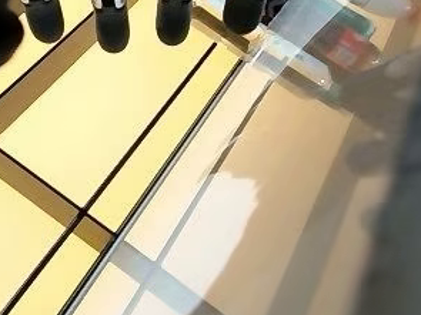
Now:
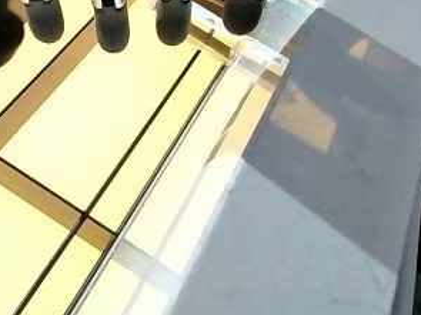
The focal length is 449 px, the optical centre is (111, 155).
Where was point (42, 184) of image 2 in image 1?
[38, 177]
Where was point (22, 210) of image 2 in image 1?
[16, 203]
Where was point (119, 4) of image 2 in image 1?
on the gripper
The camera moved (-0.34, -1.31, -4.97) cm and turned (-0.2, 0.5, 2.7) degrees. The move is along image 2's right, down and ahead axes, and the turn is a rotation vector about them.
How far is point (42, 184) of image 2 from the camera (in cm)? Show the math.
Match in image 1: (38, 177)
Lens distortion: small
Corrected for the turn = (38, 177) rotated by (0.2, -0.5, -2.7) degrees = (35, 179)
Shift in x = 35 − 42 = -7 px, too small to triangulate
Estimated depth ≈ 85.2 cm
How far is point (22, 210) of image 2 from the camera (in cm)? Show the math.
Match in image 1: (16, 203)
Lens distortion: small
Corrected for the turn = (16, 203) rotated by (0.2, -0.5, -2.7) degrees = (14, 206)
Shift in x = 14 − 22 = -8 px, too small to triangulate
Estimated depth ≈ 83.1 cm
